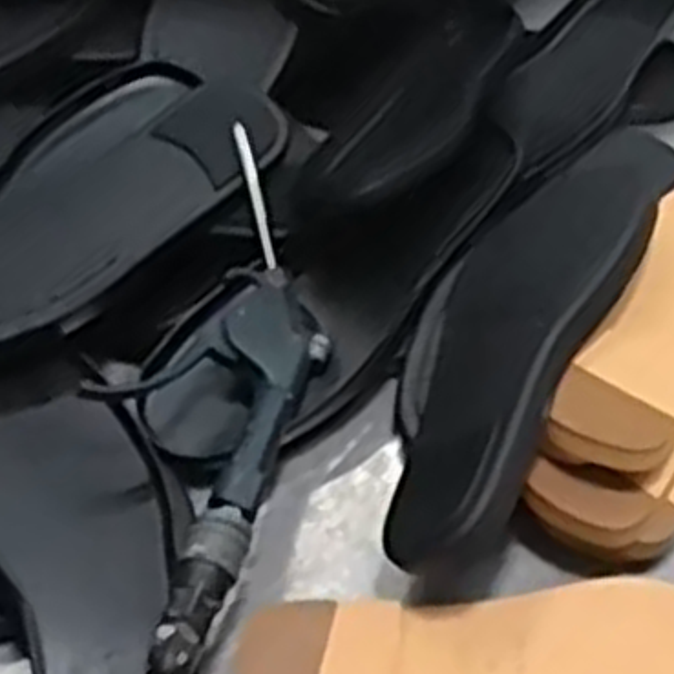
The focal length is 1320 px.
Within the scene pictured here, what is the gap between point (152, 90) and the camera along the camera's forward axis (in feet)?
2.391

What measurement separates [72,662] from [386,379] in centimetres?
19.8

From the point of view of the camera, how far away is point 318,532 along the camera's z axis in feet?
2.015

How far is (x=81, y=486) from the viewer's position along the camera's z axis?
603 mm

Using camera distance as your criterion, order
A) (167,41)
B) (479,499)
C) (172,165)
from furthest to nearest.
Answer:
(167,41), (172,165), (479,499)

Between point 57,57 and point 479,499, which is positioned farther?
point 57,57

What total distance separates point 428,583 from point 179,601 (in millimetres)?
115

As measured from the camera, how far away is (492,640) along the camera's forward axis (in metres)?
0.537

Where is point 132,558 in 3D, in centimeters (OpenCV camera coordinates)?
(-8.9, 9.7, 59.3)

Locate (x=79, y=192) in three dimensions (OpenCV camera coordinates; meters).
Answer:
(-0.128, -0.072, 0.673)

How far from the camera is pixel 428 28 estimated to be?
76.7 cm

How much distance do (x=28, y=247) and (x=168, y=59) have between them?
167 millimetres

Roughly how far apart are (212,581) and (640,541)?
183mm

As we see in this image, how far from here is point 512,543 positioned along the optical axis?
59.3 centimetres

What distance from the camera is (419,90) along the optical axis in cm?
77.2

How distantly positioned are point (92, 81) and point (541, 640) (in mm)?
394

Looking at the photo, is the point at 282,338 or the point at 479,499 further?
the point at 282,338

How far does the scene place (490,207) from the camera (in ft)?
2.154

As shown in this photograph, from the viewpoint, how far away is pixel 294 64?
0.745 meters

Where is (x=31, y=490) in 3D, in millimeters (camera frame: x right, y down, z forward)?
(-135, 68, 602)

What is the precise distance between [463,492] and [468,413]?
0.040 metres

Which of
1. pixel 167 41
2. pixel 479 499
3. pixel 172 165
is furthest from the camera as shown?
pixel 167 41
